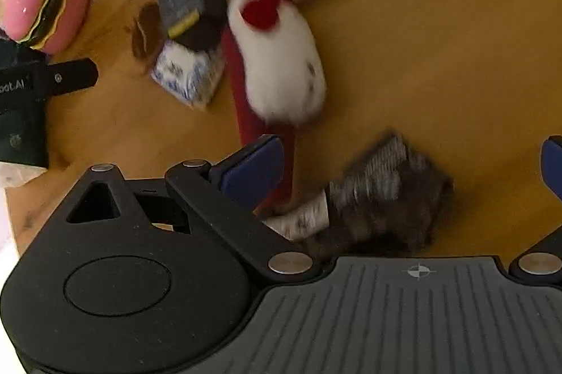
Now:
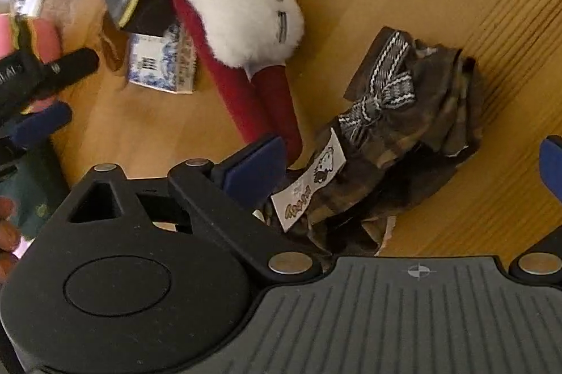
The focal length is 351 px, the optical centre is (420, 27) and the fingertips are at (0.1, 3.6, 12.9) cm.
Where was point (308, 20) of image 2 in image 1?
[330, 95]
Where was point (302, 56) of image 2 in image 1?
[315, 124]
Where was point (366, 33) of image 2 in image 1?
[372, 122]
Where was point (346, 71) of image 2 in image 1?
[349, 149]
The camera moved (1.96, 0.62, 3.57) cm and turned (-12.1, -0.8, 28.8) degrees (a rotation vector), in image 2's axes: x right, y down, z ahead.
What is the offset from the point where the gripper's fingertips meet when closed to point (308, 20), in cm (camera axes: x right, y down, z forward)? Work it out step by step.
Match in image 1: (330, 95)
Lens distortion: small
Without the rotation = (330, 95) rotated by (12.1, 0.8, -28.8) degrees = (362, 55)
Shift in x = 362 - 308 = 54 px
Pixels from centre = 362 - 420 = -58 px
Depth = (focal length * move right - pixels from centre * move ahead) / shift = (351 * 1.96 - (-58) * 3.57) / 54 = (687.96 - (-207.06)) / 54 = 895.02 / 54 = 16.6 cm
Right of the camera: about -5.5 cm
Down from the camera: about -0.3 cm
From the fingertips = (right, down, depth) - fingertips = (-5.5, -0.3, 16.6) - (0.1, 3.6, 12.9) = (-5.6, -3.9, 3.7) cm
Would closing now pinch that exact spot? no
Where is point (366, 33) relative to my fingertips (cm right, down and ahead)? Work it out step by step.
Match in image 1: (372, 122)
Lens distortion: small
Without the rotation = (372, 122) rotated by (12.1, 0.8, -28.8) degrees = (410, 58)
Shift in x = 410 - 366 = 44 px
Pixels from centre = 410 - 420 = -10 px
Depth = (focal length * move right - pixels from centre * move ahead) / shift = (351 * 1.96 - (-10) * 3.57) / 44 = (687.96 - (-35.7)) / 44 = 723.66 / 44 = 16.4 cm
Right of the camera = (x - centre x) * depth / focal length = (366 - 420) * 16.4 / 351 = -2.5 cm
Down from the camera = (y - centre y) * depth / focal length = (33 - 27) * 16.4 / 351 = 0.3 cm
From the fingertips = (right, down, depth) - fingertips = (-2.5, 0.3, 16.4) - (0.1, 3.6, 12.9) = (-2.6, -3.3, 3.5) cm
Would closing now pinch that exact spot? no
